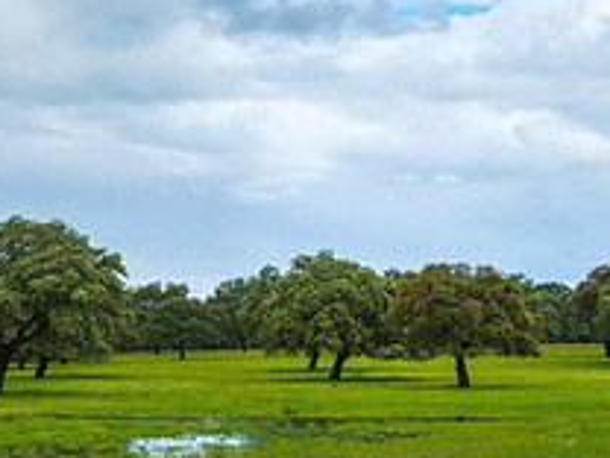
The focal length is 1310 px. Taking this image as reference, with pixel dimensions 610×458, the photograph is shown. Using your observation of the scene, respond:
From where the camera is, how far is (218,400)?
72.6 metres

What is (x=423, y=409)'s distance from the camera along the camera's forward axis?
213 ft

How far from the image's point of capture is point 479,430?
53.2 meters

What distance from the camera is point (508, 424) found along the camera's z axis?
2202 inches

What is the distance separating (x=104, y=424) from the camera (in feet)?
187

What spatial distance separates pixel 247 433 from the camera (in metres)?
53.4

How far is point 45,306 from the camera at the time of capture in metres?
78.1

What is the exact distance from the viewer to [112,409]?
6574 cm
